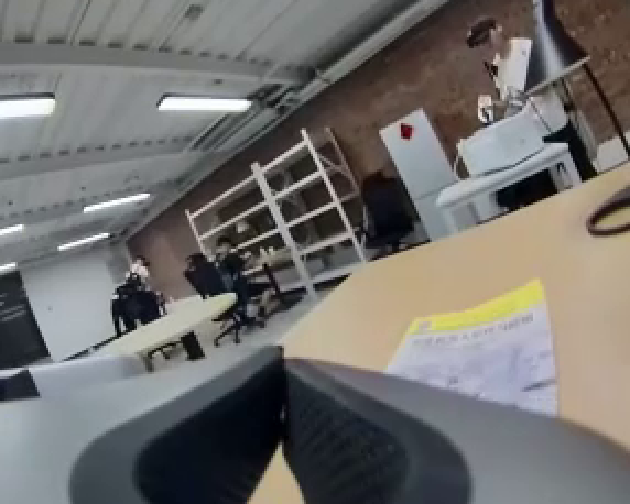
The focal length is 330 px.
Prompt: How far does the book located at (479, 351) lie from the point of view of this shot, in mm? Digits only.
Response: 347

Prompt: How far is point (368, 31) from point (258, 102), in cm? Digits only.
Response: 171.9

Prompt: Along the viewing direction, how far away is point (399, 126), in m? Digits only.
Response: 3.256

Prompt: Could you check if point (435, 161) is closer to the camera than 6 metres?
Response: yes

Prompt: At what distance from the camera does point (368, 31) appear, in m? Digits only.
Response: 3.554

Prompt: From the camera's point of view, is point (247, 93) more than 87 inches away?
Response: yes

